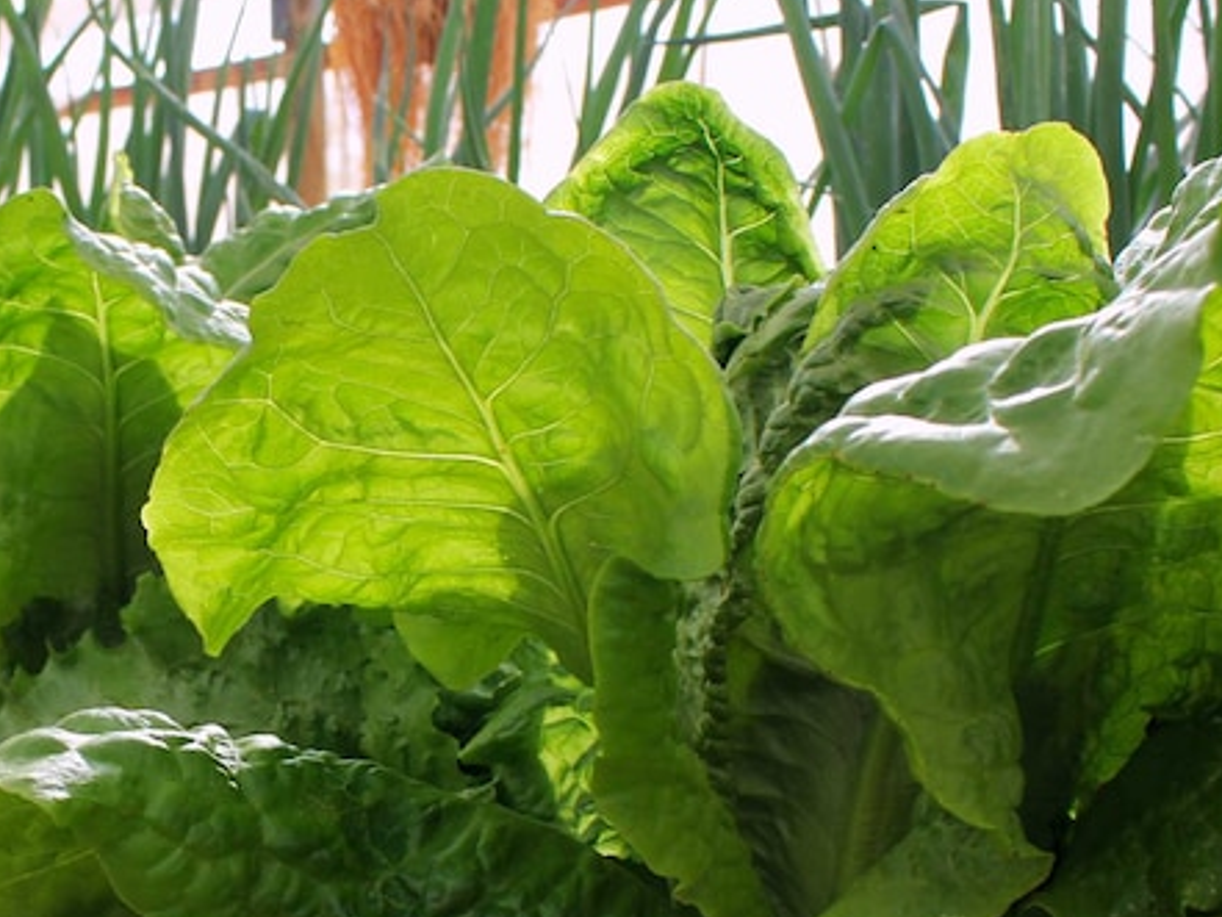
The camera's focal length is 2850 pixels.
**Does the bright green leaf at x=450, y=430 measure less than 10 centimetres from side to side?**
No.

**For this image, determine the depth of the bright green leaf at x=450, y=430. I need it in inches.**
~27.9 inches.

